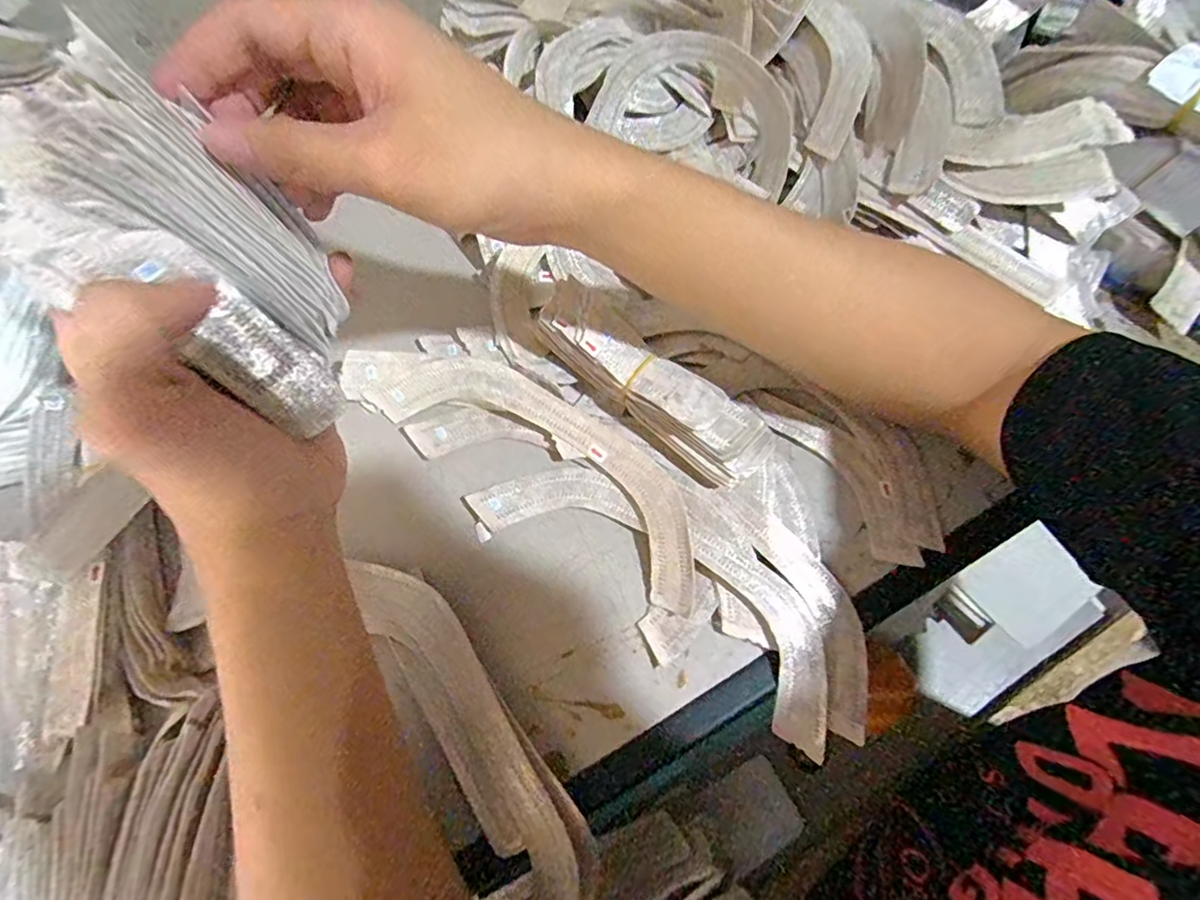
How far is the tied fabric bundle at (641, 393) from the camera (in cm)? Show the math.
Edge pixels: (543, 305), (755, 470)
Actual span: about 15.2 cm
Apparent span = sqrt((755 - 543)^2 + (470 - 305)^2) = 269 px
Focal length: about 570 px
Depth = focal length * actual span / apparent span = 570 * 15.2 / 269 = 32.2 cm
